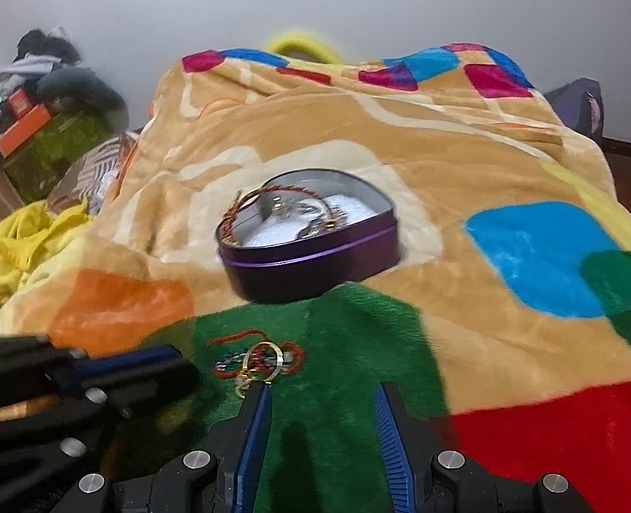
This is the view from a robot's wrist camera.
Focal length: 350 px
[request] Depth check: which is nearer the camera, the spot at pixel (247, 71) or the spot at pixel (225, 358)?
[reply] spot at pixel (225, 358)
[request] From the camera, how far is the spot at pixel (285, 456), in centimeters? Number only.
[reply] 12.5
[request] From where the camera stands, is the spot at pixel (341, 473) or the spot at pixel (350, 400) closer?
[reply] spot at pixel (341, 473)
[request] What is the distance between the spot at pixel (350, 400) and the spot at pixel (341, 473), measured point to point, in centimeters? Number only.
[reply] 3.2
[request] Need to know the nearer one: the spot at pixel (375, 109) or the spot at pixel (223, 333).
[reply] spot at pixel (223, 333)
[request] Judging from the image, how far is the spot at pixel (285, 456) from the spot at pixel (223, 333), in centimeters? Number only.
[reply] 7.9
